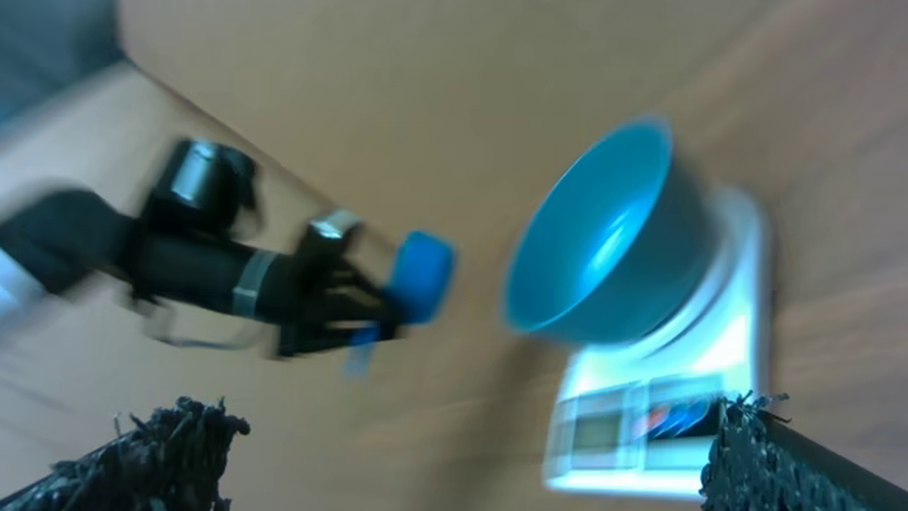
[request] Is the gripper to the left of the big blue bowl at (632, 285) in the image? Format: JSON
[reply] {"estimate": true}
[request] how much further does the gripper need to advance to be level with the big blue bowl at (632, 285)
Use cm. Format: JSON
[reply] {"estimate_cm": 17.9}
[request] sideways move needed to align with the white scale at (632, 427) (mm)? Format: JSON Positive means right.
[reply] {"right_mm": 94}
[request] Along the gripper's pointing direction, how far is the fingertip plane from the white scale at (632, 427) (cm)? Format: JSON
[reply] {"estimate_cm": 16.0}
